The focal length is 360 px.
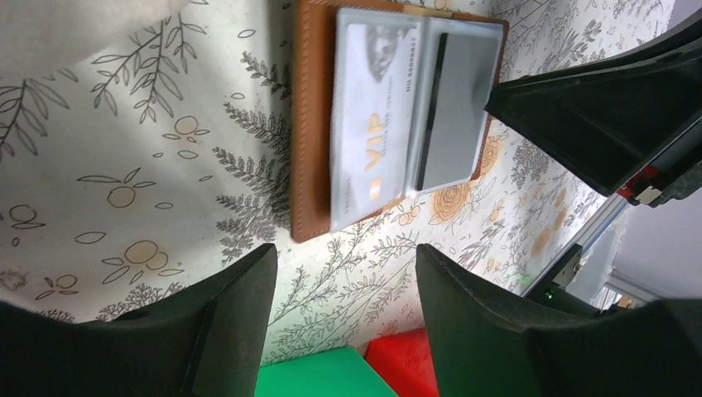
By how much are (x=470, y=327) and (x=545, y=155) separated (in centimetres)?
30.1

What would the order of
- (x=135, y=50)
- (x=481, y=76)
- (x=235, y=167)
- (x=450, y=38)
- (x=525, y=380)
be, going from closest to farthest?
1. (x=525, y=380)
2. (x=135, y=50)
3. (x=235, y=167)
4. (x=450, y=38)
5. (x=481, y=76)

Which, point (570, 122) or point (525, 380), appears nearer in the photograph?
point (525, 380)

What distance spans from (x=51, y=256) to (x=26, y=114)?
4.8cm

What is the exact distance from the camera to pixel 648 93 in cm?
16.6

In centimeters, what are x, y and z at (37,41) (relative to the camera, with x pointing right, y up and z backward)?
(-8.8, 4.5, -9.8)

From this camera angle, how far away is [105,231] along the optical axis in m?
0.127

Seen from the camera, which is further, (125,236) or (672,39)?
(672,39)

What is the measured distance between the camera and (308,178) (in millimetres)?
154

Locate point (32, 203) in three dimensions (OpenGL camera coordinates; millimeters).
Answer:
(-101, 0, -111)

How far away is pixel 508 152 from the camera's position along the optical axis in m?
0.286

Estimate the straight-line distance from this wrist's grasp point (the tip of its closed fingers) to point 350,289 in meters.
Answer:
0.086

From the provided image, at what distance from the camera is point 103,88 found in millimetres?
111

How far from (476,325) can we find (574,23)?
0.292 metres

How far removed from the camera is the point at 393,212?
0.735ft

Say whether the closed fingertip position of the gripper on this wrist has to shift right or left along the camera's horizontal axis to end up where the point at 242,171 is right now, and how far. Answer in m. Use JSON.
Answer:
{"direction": "left", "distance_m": 0.045}

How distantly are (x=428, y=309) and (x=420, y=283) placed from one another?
0.056 ft

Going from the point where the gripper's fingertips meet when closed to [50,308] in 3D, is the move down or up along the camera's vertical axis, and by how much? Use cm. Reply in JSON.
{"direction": "down", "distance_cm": 1.9}

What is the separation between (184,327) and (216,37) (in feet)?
0.335

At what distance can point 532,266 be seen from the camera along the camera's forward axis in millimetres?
427

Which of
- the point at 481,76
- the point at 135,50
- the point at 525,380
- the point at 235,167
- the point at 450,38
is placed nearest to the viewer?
the point at 525,380

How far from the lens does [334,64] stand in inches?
5.46

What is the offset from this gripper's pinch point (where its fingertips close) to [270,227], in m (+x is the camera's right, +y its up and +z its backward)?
(-0.037, 0.006, -0.021)

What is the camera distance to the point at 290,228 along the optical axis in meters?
0.167

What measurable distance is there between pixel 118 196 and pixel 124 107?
0.031 m

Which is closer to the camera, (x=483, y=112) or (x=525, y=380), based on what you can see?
(x=525, y=380)

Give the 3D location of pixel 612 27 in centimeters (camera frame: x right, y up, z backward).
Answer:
(23.2, 15.6, -31.5)
